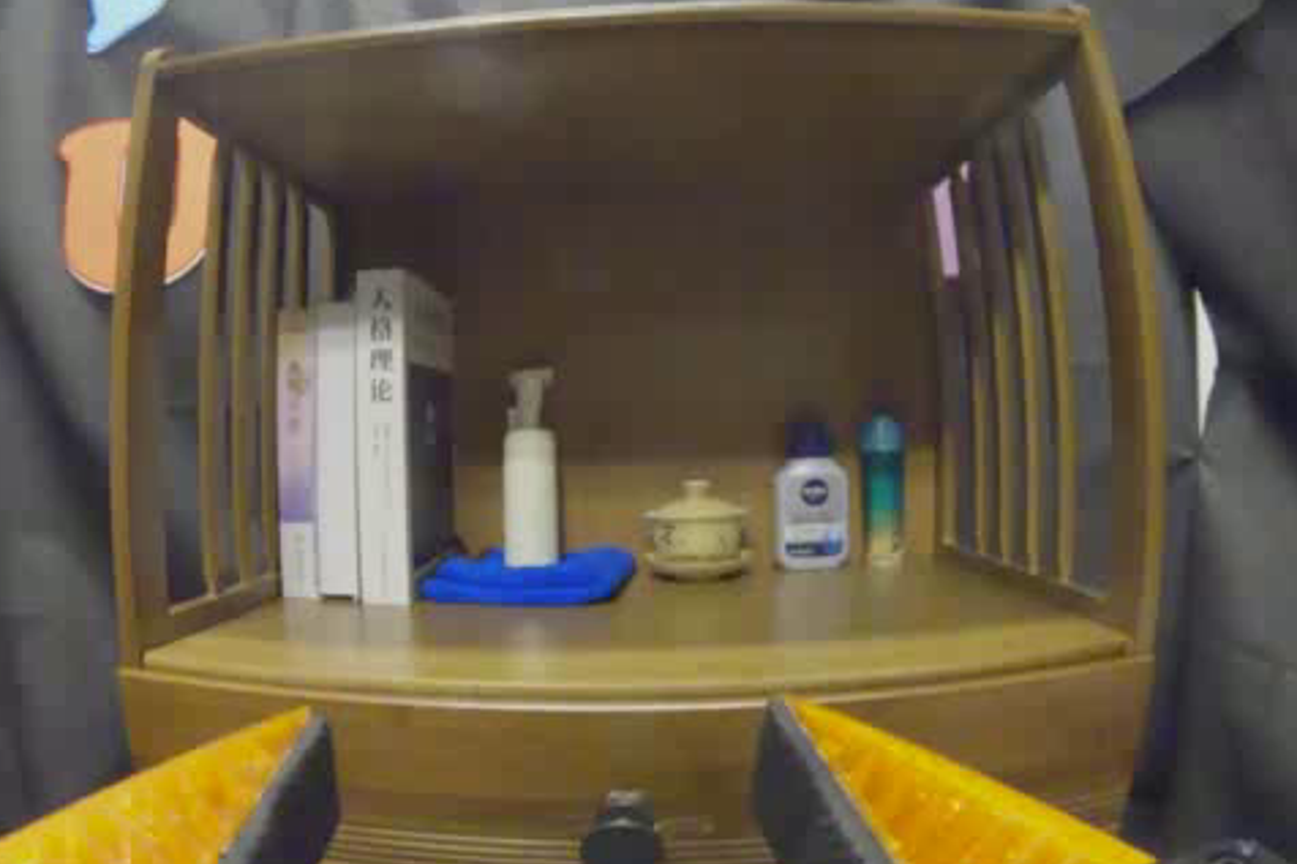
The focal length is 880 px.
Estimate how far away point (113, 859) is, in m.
0.086
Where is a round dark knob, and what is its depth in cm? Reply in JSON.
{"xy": [625, 843], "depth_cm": 32.8}
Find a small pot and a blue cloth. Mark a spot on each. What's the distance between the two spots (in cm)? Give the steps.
Small pot: at (698, 524), depth ~ 66.3 cm
Blue cloth: at (589, 571), depth ~ 61.4 cm
Offset in the image plane ~ 9.1 cm
Depth offset = 66.3 - 61.4 = 4.9 cm
Straight-line distance = sqrt(offset in the image plane**2 + depth offset**2) = sqrt(9.1**2 + 4.9**2) = 10.3 cm
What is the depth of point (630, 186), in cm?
73.6
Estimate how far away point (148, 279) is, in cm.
45.7
